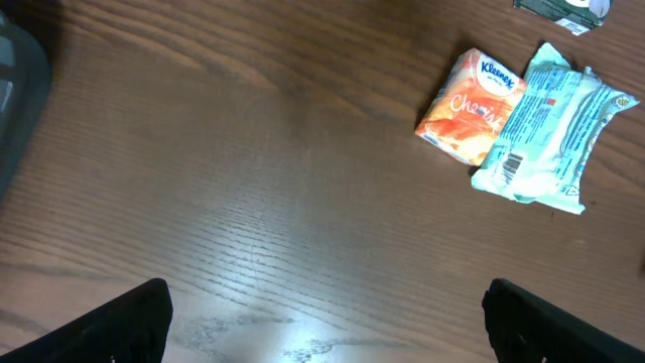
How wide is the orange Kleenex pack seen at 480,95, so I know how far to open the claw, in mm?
~53mm
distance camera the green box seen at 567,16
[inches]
~10.0in
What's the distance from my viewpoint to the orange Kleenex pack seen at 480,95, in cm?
~24.0cm
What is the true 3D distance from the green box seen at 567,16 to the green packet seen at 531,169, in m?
~0.125m
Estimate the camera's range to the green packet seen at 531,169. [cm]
~24.8cm
